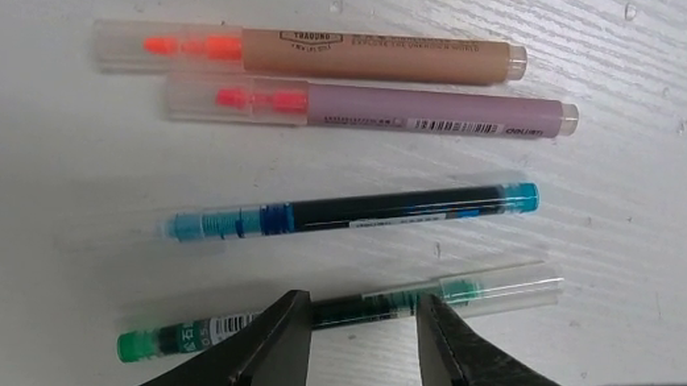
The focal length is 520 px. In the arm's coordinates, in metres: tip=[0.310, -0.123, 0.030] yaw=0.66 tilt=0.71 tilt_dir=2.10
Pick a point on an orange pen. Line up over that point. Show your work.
Orange pen: at (131, 46)
Where the gripper would land: (357, 285)
Error right in the picture ≈ -0.062 m
Error up in the picture ≈ 0.071 m
Picture right, in the arm's axes = (cos(yaw), sin(yaw)) = (cos(0.66), sin(0.66)) = (0.790, 0.613)
Picture up, in the arm's axes = (-sin(yaw), cos(yaw)) = (-0.613, 0.790)
Move = error right × picture right + error up × picture up = -0.062 × (0.790, 0.613) + 0.071 × (-0.613, 0.790) = (-0.093, 0.018) m
Goal = tip + move = (0.310, -0.123) + (-0.093, 0.018) = (0.217, -0.105) m
Distance to move = √((-0.093)² + 0.018²) = 0.095 m
Lined up already (within 0.02 m)? 0.095 ≥ 0.02, so no
